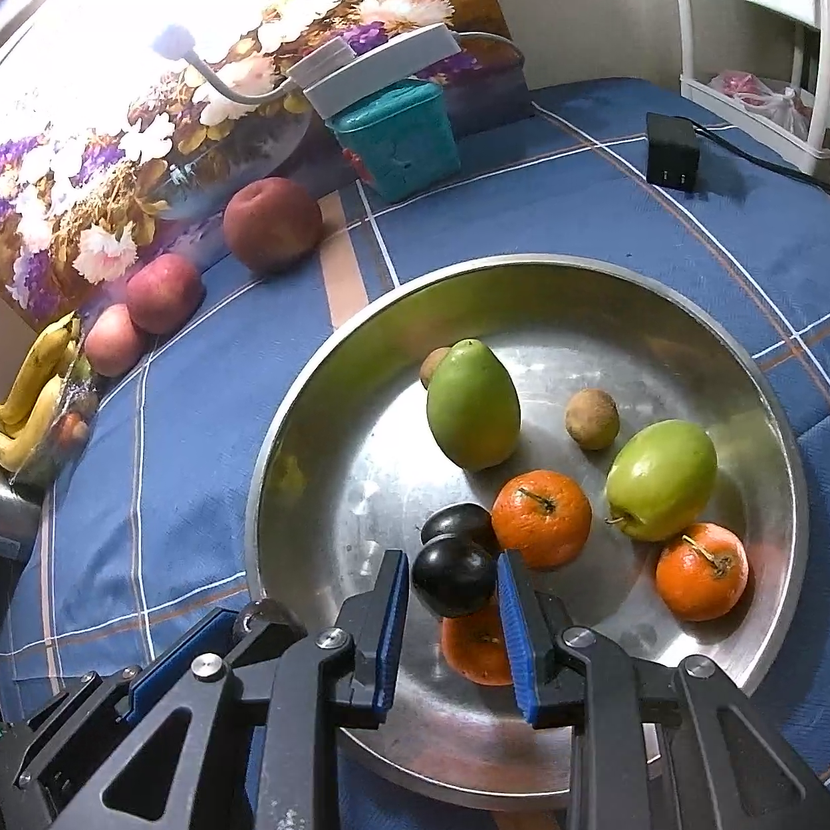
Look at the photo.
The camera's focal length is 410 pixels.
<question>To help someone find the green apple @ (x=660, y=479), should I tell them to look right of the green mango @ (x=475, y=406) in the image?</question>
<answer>yes</answer>
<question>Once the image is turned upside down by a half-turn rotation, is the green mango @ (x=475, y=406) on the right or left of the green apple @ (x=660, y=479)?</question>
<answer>right</answer>
